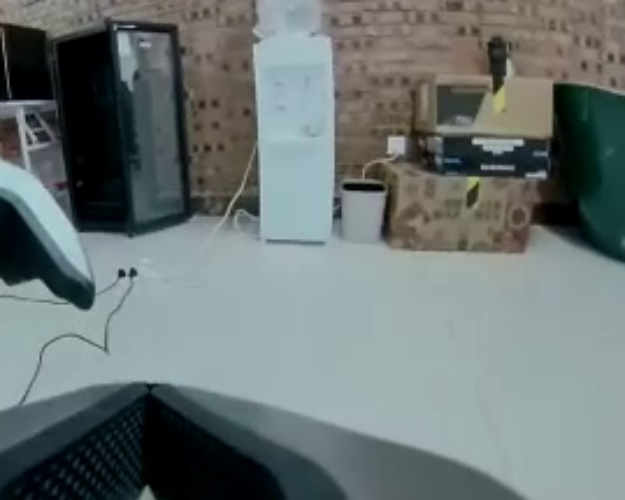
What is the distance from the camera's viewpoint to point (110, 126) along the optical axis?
1.398m

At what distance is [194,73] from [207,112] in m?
0.228

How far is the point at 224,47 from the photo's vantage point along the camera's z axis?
5.266 feet

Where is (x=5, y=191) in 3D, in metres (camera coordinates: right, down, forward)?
(-0.153, -0.028, 0.130)

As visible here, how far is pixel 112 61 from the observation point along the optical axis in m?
1.248

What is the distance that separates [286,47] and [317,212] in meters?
0.671

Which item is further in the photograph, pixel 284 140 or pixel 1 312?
pixel 284 140

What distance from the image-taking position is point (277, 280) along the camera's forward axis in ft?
4.143

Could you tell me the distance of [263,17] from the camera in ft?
4.213

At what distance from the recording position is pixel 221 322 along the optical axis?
3.243ft

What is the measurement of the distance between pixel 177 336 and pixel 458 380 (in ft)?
2.296

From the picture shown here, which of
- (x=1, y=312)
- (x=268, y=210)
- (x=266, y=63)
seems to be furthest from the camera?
(x=268, y=210)

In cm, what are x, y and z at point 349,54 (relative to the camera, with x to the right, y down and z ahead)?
(23.6, -92.6, 165.1)

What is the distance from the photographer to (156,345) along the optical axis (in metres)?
0.843

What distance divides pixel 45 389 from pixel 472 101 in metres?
1.727

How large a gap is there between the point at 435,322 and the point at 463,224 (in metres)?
0.612

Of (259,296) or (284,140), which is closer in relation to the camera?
(259,296)

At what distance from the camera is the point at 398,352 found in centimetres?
94.0

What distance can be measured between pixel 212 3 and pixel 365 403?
1823mm

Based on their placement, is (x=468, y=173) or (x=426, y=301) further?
(x=468, y=173)

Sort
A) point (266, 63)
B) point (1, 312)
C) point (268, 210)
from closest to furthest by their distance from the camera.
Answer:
point (1, 312) < point (266, 63) < point (268, 210)

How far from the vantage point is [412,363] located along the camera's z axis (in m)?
0.898

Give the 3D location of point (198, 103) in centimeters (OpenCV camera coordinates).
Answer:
(-56.1, -78.7, 171.3)
